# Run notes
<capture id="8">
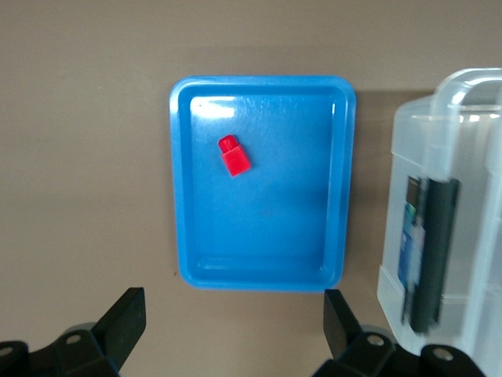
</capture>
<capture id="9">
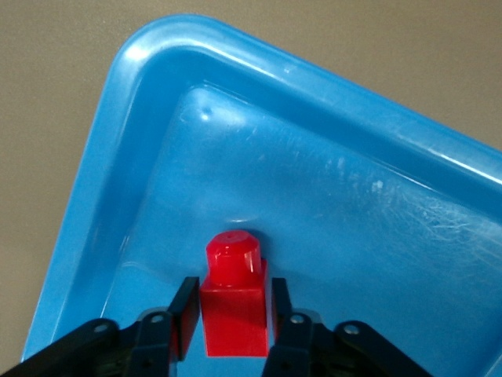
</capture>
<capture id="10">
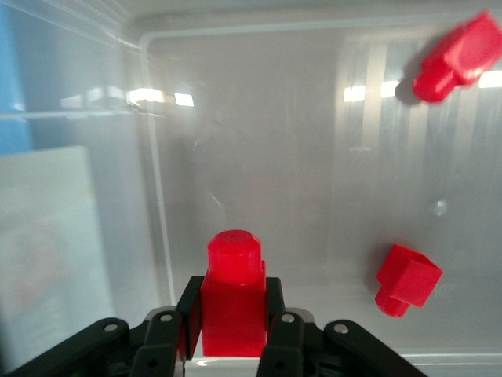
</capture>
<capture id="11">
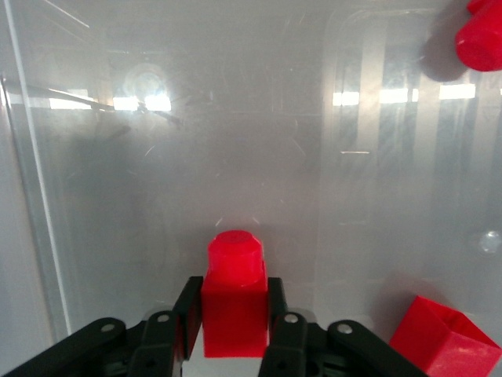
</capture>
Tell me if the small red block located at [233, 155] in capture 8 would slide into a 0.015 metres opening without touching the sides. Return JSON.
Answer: {"result": false}
